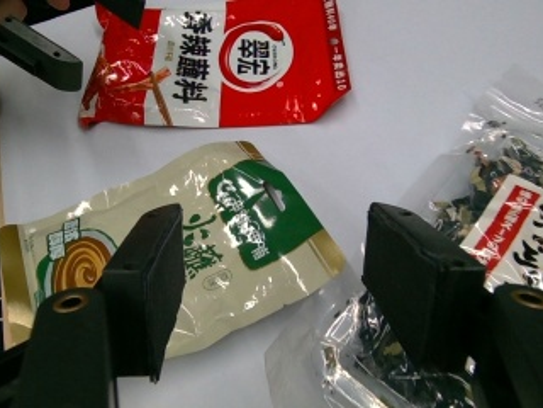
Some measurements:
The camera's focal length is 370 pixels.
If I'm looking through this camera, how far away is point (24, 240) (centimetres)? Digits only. 22.2
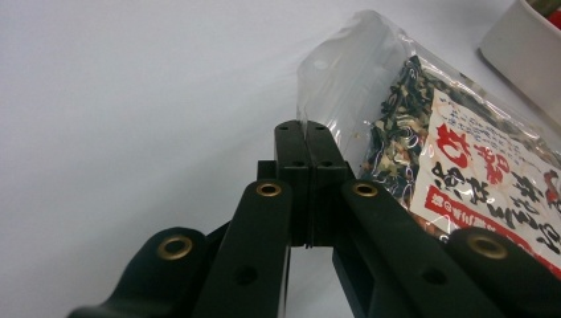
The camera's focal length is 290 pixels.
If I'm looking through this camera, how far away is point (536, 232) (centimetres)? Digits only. 14.4
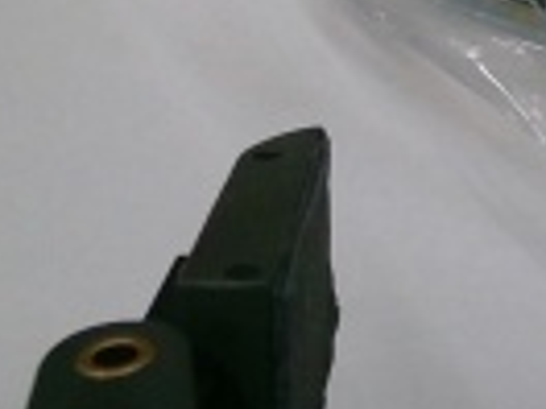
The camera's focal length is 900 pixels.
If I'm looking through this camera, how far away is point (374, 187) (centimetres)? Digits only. 19.7
